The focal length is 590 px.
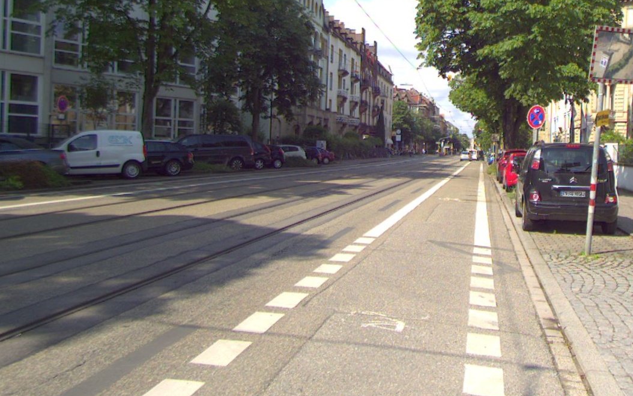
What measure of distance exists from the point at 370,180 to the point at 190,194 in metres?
6.31

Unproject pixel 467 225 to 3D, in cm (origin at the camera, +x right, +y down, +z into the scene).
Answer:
(251, 45, 964)

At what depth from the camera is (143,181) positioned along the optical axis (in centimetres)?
1562

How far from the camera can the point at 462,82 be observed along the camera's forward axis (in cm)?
6340

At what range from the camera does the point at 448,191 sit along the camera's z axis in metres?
15.3

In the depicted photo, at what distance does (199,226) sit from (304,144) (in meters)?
32.9

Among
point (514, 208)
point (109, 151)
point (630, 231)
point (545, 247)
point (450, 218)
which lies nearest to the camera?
point (545, 247)

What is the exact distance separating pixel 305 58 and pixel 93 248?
3275 centimetres

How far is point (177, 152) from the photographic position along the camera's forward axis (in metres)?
25.1

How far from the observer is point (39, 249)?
709cm

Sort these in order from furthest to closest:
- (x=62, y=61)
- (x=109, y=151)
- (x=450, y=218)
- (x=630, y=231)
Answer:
(x=62, y=61) > (x=109, y=151) > (x=450, y=218) > (x=630, y=231)

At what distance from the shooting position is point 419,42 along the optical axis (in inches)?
1553

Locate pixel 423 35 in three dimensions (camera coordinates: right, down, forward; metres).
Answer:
(7.32, -10.73, 39.35)

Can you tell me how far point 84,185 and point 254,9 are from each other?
16950 mm

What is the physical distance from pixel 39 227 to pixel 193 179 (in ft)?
25.0

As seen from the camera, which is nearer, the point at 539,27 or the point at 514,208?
the point at 514,208

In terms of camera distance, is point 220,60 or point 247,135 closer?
point 247,135

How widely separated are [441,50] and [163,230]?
112 ft

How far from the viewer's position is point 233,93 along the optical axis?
46098 millimetres

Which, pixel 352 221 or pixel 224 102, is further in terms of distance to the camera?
pixel 224 102

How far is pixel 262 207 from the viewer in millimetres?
11231

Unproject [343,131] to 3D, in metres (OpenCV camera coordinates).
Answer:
(2.87, -6.59, 61.14)

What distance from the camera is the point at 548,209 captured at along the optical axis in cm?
1077
